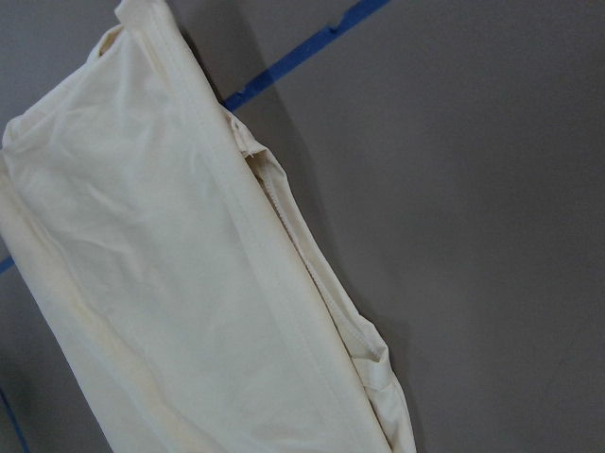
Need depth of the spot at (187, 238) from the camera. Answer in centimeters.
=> The spot at (187, 238) has a depth from the camera of 33.1 cm.
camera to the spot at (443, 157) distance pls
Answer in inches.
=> The spot at (443, 157) sits 9.6 in from the camera.
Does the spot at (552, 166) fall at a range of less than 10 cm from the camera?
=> no
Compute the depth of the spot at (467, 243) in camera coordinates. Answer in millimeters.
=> The distance between the lens and the spot at (467, 243) is 247 mm.
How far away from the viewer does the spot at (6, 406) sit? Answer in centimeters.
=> The spot at (6, 406) has a depth from the camera of 49.2 cm.
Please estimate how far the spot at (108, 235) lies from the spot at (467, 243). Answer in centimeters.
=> The vector from the spot at (108, 235) to the spot at (467, 243) has a length of 28.5 cm.
